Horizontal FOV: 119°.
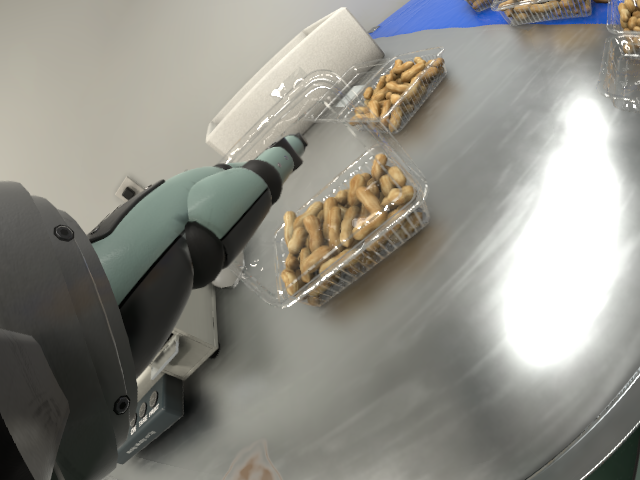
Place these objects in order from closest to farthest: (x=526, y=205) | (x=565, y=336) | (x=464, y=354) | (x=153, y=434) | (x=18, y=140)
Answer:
(x=565, y=336) → (x=464, y=354) → (x=526, y=205) → (x=153, y=434) → (x=18, y=140)

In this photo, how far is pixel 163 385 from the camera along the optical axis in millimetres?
349

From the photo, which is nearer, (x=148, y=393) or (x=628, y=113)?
(x=628, y=113)

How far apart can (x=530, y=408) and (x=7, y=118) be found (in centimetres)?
142.2

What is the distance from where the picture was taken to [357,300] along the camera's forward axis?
0.275m

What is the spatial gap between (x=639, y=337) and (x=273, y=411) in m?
0.297

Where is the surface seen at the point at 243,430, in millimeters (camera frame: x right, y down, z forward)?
(-79, 197, 271)

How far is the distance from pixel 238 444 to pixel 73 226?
30.7 cm

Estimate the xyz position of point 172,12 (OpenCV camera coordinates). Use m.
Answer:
(-0.456, -0.703, 0.697)

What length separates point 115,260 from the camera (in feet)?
0.173

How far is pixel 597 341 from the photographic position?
12.0cm

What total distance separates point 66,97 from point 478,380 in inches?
47.72

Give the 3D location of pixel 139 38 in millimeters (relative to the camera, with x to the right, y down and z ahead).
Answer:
(-562, -627, 703)

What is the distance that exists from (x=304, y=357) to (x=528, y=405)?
0.200 metres

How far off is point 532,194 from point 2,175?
4.807ft

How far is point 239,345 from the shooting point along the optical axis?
14.22 inches

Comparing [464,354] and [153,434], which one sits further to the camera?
[153,434]

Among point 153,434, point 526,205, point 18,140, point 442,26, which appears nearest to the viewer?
point 526,205

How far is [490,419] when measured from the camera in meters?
0.142

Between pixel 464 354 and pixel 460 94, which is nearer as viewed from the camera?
pixel 464 354

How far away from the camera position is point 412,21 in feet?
2.122

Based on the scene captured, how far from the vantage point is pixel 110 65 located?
0.710 meters

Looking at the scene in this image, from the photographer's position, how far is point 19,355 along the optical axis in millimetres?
16
